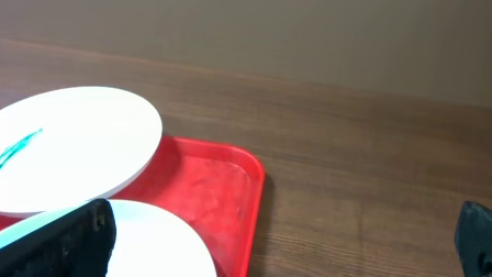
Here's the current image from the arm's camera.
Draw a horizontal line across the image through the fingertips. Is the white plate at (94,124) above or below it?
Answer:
Above.
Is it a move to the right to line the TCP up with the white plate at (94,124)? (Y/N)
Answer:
N
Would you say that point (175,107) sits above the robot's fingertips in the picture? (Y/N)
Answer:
Y.
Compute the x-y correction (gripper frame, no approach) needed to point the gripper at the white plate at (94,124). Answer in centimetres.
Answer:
Left by 22.5 cm, down by 14.2 cm.
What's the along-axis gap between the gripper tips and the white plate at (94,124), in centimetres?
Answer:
About 28.6 cm.
